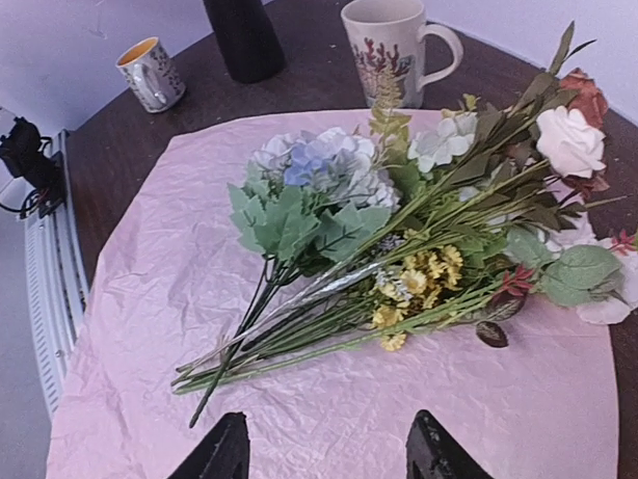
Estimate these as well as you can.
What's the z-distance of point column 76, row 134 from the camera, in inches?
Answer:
25.5
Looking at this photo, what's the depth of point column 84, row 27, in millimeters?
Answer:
567
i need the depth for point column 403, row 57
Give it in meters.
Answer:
0.340
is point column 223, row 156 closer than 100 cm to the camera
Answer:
Yes.
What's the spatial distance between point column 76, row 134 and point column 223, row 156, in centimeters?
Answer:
49.4
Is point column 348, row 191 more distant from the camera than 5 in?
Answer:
Yes.
